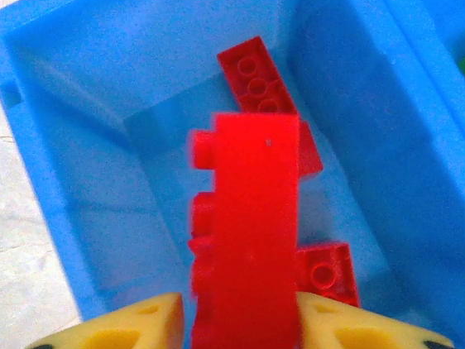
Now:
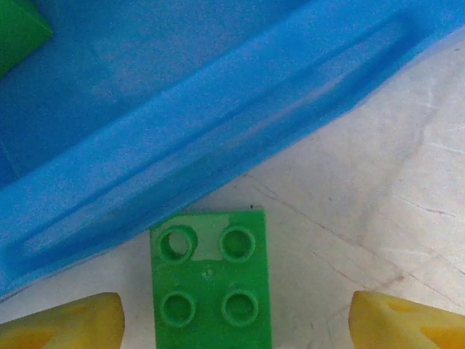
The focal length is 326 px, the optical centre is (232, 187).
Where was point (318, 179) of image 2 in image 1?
out of view
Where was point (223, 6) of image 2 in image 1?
out of view
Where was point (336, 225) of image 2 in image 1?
out of view
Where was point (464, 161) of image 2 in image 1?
out of view
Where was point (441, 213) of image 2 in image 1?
out of view
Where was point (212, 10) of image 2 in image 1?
out of view
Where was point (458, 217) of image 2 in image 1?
out of view
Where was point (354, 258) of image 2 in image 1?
out of view
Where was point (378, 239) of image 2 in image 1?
out of view
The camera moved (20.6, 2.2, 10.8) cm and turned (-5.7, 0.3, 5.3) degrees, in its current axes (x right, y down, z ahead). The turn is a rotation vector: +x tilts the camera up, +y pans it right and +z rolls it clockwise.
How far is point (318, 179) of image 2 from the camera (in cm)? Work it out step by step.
In image 1: out of view, so can't triangulate
Depth by eye ≈ 10.3 cm
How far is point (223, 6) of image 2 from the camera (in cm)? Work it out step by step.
In image 1: out of view, so can't triangulate
Depth by eye ≈ 10.3 cm
